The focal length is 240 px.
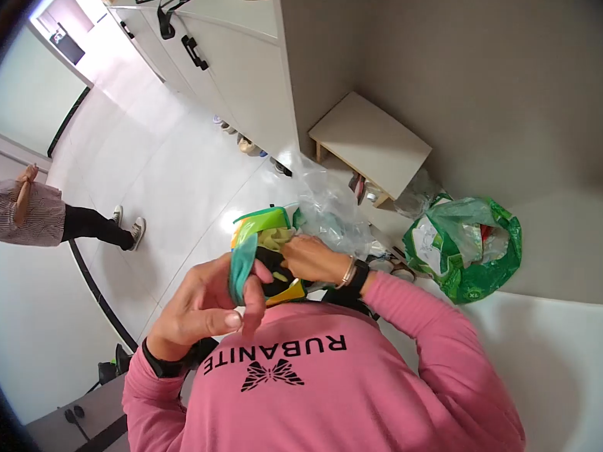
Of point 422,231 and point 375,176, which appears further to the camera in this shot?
point 422,231

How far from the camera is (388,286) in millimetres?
329

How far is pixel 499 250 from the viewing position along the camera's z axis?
0.545 meters

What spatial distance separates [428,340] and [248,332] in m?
0.243

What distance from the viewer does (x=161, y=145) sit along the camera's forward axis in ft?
4.997

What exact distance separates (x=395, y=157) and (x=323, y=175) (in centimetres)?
28.4

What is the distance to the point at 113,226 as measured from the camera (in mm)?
1372

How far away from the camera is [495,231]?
24.10 inches

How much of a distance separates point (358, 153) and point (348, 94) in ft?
0.707

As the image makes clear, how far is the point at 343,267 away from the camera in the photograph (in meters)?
0.350

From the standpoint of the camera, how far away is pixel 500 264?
0.489 metres

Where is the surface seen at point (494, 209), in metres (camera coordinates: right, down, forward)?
(0.467, -0.041, 0.432)

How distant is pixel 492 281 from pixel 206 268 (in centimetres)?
65.8

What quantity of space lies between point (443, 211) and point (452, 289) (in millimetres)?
212

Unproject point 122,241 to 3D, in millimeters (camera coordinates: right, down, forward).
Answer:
(-1292, 106, 1336)

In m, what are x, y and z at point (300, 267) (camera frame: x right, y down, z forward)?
(-0.002, 0.067, 0.378)

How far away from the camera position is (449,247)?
1.582 ft

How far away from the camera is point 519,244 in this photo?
403 millimetres

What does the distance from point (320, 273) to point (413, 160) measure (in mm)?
496
